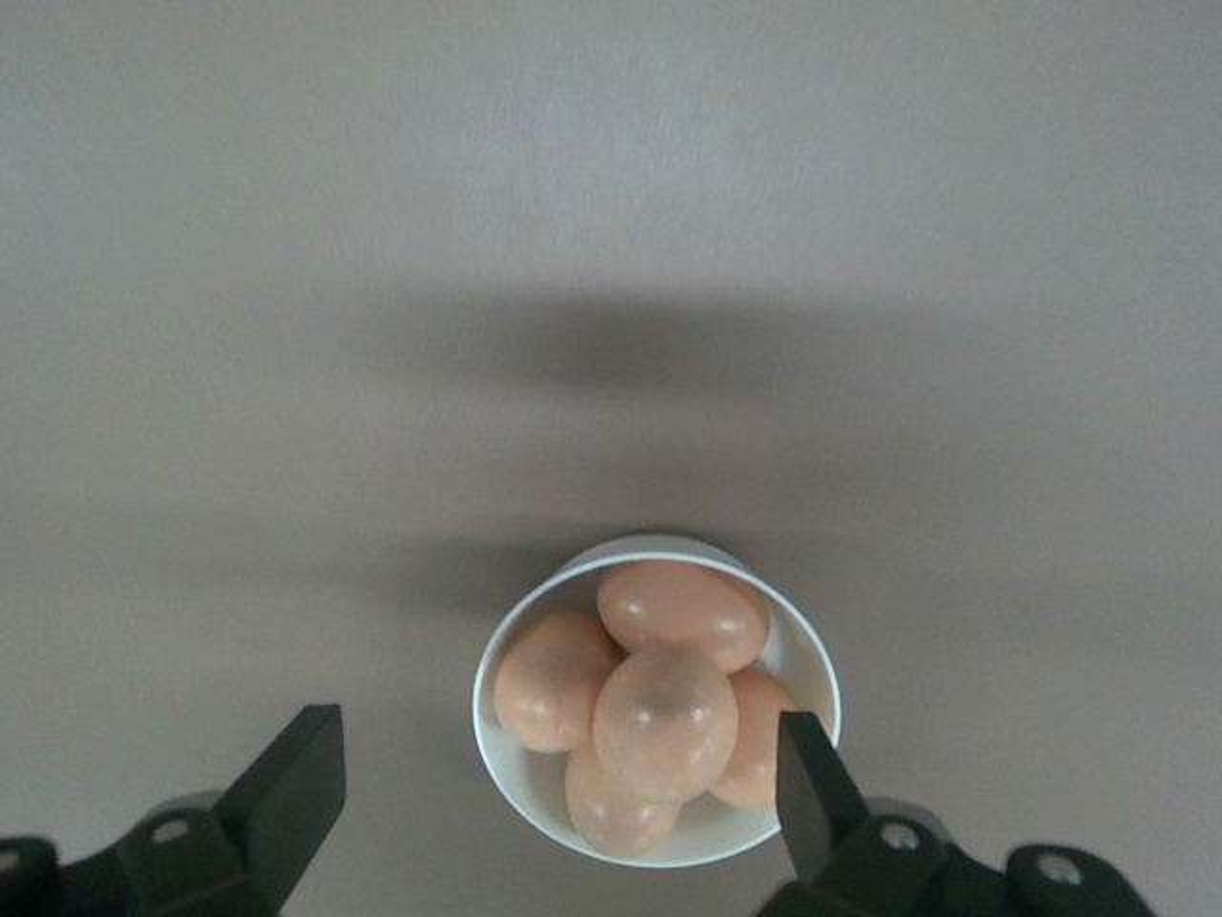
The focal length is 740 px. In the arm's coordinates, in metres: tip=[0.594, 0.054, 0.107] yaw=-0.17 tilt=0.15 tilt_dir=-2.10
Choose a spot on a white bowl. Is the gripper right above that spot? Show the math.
White bowl: at (715, 830)
Going straight down, the gripper lands at: (596, 565)
Error right in the picture ≈ 0.041 m
Error up in the picture ≈ -0.093 m
Picture right, in the arm's axes = (cos(yaw), sin(yaw)) = (cos(-0.17), sin(-0.17)) = (0.986, -0.169)
Picture up, in the arm's axes = (-sin(yaw), cos(yaw)) = (0.169, 0.986)
Move = error right · picture right + error up · picture up = 0.041 · (0.986, -0.169) + (-0.093) · (0.169, 0.986) = (0.025, -0.099) m
Target = tip + move = (0.594, 0.054) + (0.025, -0.099) = (0.619, -0.045) m
Length of the move = √(0.025² + (-0.099)²) = 0.102 m
Lined up (within 0.02 m)? 0.102 ≥ 0.02, so no
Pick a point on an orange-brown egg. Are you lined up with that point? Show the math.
Orange-brown egg: at (554, 669)
Going straight down, the gripper lands at: (596, 565)
Error right in the picture ≈ -0.013 m
Error up in the picture ≈ -0.026 m
Picture right, in the arm's axes = (cos(yaw), sin(yaw)) = (cos(-0.17), sin(-0.17)) = (0.986, -0.169)
Picture up, in the arm's axes = (-sin(yaw), cos(yaw)) = (0.169, 0.986)
Move = error right · picture right + error up · picture up = -0.013 · (0.986, -0.169) + (-0.026) · (0.169, 0.986) = (-0.017, -0.023) m
Target = tip + move = (0.594, 0.054) + (-0.017, -0.023) = (0.577, 0.031) m
Length of the move = √((-0.017)² + (-0.023)²) = 0.029 m
Lined up (within 0.02 m)? 0.029 ≥ 0.02, so no
